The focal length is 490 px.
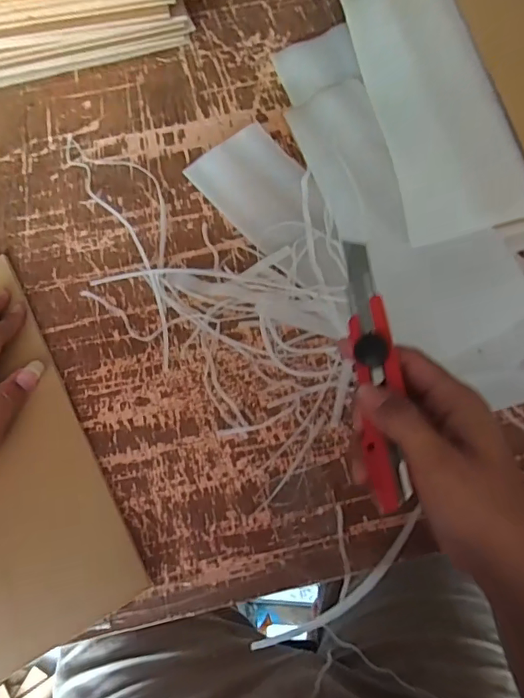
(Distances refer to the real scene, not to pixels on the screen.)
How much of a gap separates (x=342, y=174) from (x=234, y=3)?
1.206 feet

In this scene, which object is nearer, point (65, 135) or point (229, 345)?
point (229, 345)

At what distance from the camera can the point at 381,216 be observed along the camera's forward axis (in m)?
0.416

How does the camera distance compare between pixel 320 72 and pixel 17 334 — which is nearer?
pixel 17 334

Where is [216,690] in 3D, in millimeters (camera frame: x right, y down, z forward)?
(-46, 341, 486)

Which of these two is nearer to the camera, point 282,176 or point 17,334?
point 17,334

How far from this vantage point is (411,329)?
0.405 metres

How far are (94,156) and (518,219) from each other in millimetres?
429

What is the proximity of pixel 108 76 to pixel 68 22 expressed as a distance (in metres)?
0.069

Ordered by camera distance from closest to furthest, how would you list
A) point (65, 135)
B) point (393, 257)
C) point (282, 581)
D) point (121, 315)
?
point (282, 581) → point (393, 257) → point (121, 315) → point (65, 135)

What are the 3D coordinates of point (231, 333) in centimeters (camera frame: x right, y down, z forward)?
(-2.8, -1.4, 43.3)

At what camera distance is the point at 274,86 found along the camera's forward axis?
568mm

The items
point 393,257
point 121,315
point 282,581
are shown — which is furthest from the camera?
point 121,315

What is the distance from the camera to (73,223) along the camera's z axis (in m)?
0.496

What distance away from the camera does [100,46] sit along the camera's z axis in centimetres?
59.5

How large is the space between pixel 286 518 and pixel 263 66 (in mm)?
516

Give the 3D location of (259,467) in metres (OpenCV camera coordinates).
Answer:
(-0.002, 0.094, 0.385)

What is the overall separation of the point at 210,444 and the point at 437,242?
0.793ft

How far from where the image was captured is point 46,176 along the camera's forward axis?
1.728 feet

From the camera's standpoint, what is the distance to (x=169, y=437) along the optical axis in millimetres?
398

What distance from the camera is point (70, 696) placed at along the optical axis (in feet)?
1.652

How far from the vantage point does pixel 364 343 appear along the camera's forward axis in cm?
31.7

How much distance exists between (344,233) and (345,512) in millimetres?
235
